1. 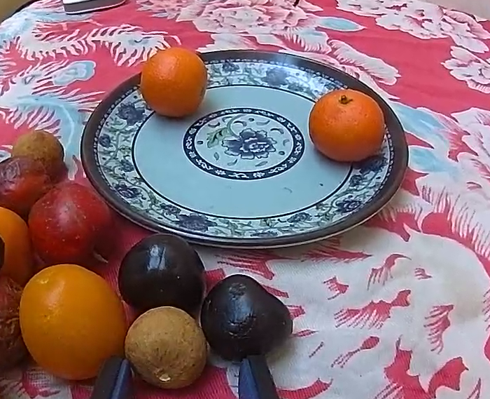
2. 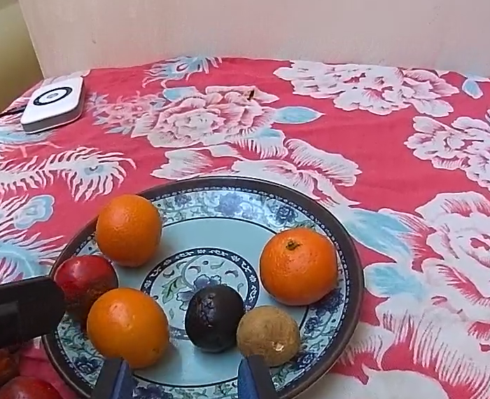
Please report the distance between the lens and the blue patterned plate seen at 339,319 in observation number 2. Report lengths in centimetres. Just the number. 17.1
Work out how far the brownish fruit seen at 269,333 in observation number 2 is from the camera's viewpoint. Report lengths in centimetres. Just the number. 15.2
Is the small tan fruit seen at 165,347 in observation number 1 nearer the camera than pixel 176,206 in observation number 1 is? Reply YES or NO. YES
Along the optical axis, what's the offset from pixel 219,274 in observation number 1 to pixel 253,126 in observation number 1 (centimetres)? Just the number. 6.4
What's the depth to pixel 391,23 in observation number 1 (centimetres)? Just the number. 34.5
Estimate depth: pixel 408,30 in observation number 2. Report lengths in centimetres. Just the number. 39.8
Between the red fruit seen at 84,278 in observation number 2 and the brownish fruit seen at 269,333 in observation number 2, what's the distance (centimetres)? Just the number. 8.2
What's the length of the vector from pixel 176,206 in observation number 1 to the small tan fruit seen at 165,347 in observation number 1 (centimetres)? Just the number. 7.1
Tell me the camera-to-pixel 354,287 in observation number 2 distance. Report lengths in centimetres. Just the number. 17.9
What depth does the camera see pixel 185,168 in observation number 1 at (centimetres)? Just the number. 19.0
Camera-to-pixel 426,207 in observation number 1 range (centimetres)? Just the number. 17.9
